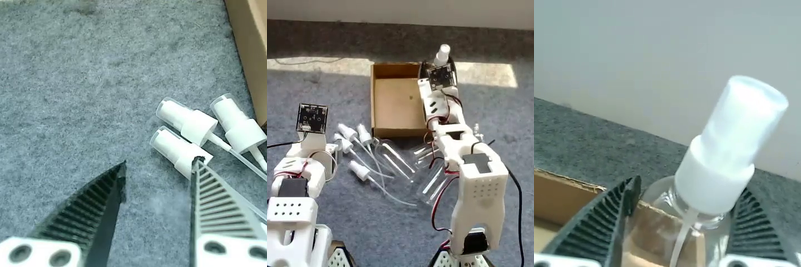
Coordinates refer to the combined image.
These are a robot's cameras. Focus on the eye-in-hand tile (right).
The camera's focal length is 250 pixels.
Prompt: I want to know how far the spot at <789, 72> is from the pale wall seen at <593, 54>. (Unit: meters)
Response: Straight line: 0.21 meters.

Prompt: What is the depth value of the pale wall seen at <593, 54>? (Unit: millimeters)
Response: About 284 millimeters from the camera.

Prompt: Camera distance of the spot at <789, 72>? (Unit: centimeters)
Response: The depth is 25 centimeters.

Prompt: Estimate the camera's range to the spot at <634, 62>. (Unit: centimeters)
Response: The depth is 28 centimeters.

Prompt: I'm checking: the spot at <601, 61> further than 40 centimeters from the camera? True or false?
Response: False

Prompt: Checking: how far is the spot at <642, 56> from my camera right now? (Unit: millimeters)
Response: The camera is 274 millimeters from the spot at <642, 56>.

